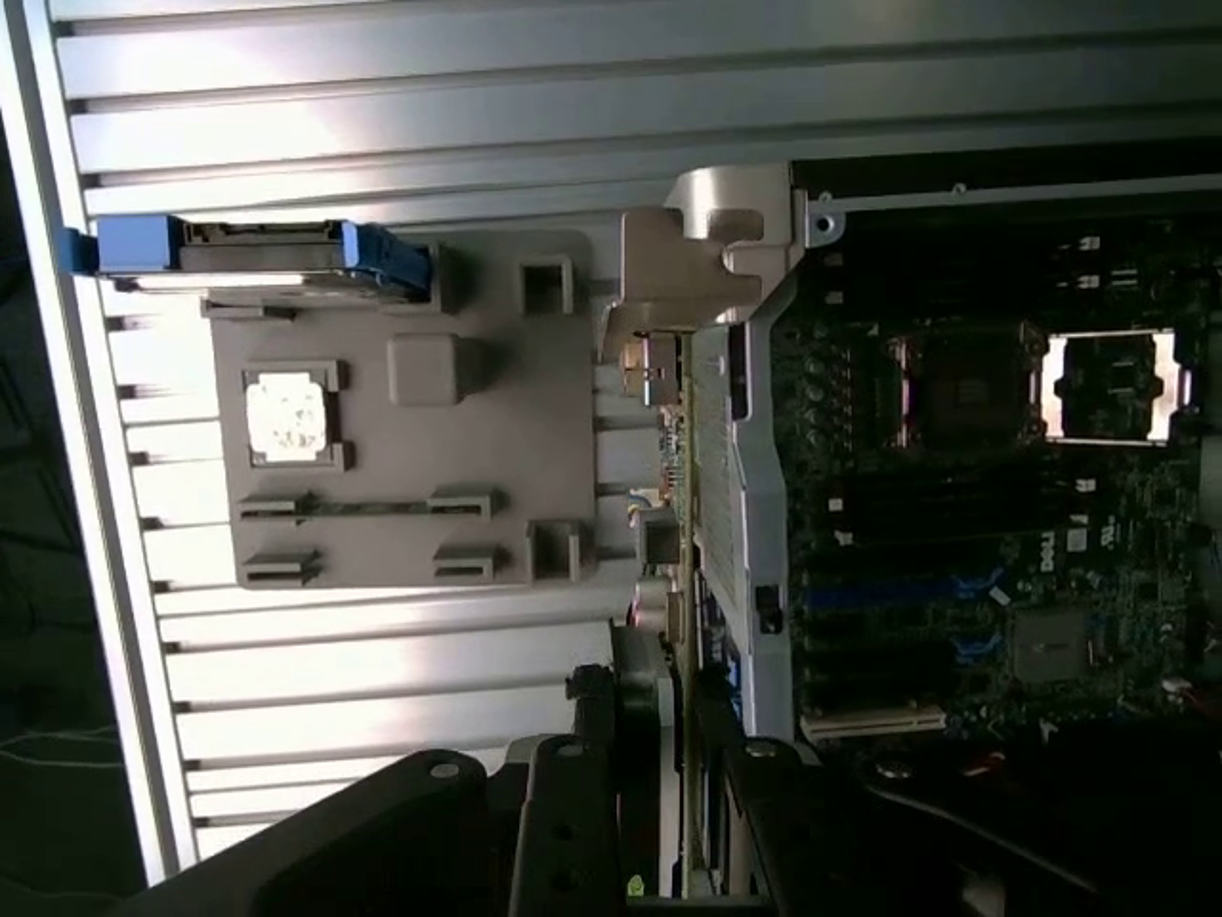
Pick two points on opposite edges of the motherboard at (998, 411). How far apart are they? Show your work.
Real size ≈ 31.1 cm
Edges: (994, 221), (1005, 733)
Apparent size = √((1005 − 994)² + (733 − 221)²) = 512 px
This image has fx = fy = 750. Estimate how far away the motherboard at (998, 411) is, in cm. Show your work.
Depth = focal length × real size ÷ apparent size = 750 × 31.1 ÷ 512 = 45.6 cm
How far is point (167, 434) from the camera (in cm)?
44.8
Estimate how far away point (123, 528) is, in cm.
45.5
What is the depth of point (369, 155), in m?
0.425
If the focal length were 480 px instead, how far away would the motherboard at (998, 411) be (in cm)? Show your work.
Depth = focal length × real size ÷ apparent size = 480 × 31.1 ÷ 512 = 29.2 cm
